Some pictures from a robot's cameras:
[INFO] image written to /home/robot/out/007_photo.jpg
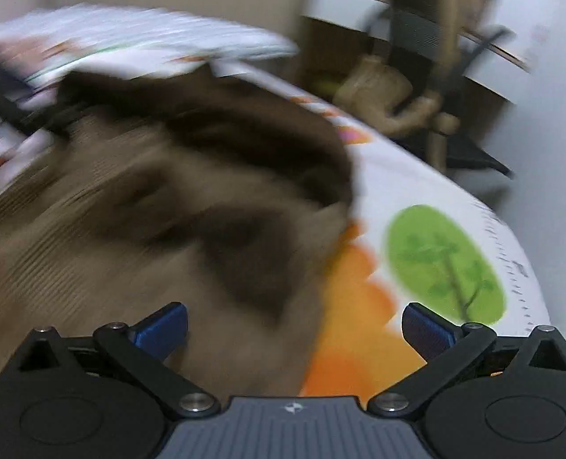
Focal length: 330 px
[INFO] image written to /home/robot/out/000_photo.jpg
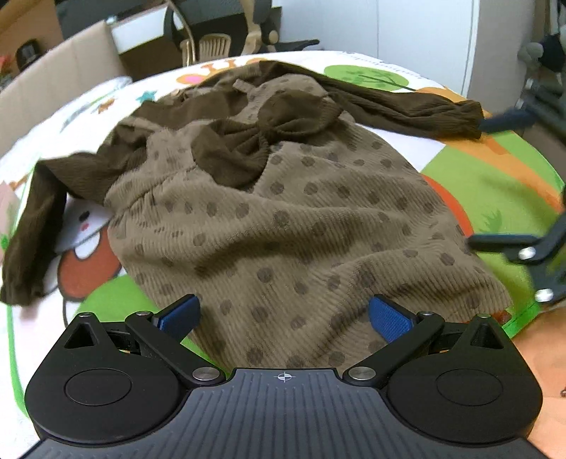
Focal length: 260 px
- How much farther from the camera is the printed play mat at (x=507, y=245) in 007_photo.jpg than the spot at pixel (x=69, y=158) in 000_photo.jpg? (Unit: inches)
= 5.4
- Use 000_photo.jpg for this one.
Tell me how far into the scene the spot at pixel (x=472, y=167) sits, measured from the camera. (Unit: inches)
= 8.5
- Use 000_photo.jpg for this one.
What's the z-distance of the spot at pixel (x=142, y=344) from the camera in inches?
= 2.9
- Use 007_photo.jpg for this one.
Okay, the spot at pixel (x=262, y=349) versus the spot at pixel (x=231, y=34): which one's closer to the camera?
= spot at pixel (x=262, y=349)
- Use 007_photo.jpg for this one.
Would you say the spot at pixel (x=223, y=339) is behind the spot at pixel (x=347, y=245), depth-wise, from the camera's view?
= No
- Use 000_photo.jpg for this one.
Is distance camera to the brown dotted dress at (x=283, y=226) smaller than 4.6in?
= No
